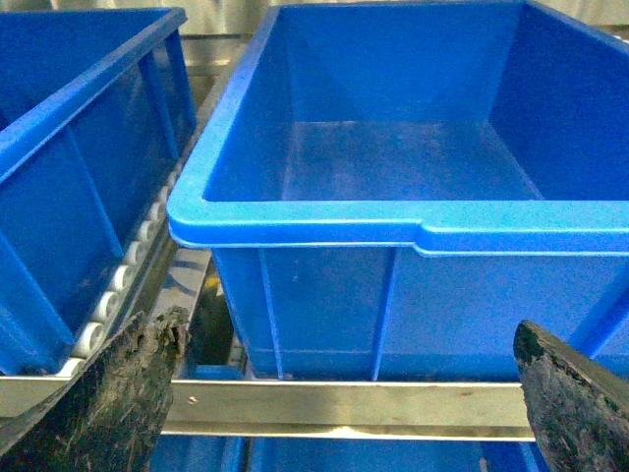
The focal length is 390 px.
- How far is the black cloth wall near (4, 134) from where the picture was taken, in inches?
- I don't see the black cloth wall anywhere in the frame.
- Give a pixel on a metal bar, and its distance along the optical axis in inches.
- (296, 394), 10.7 in
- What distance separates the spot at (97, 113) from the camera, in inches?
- I'd estimate 13.7 in.
